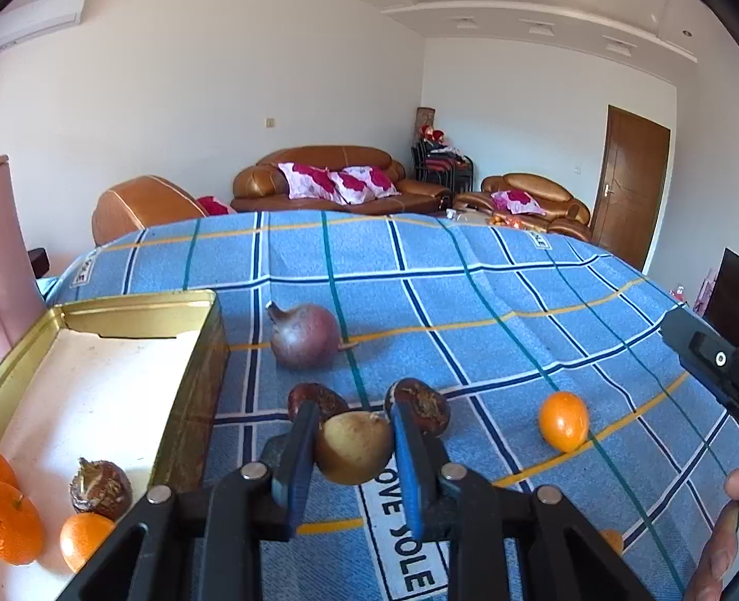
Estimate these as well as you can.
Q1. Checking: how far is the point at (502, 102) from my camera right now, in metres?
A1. 3.311

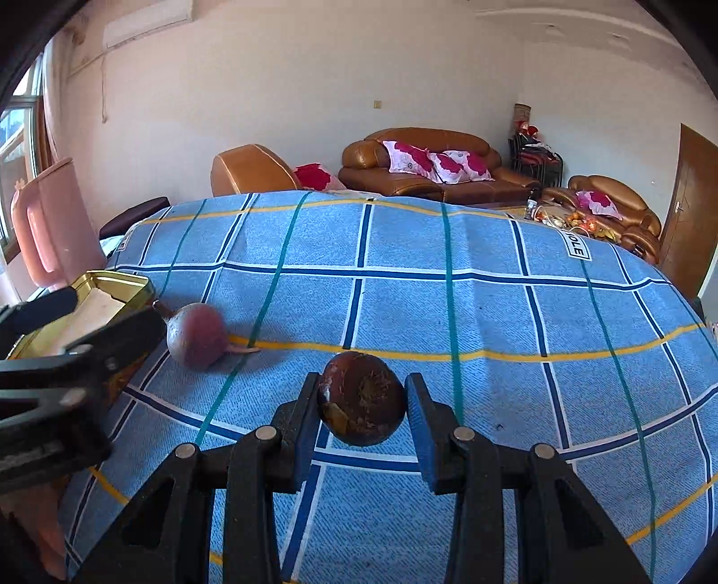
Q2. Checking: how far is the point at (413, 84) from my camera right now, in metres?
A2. 2.159

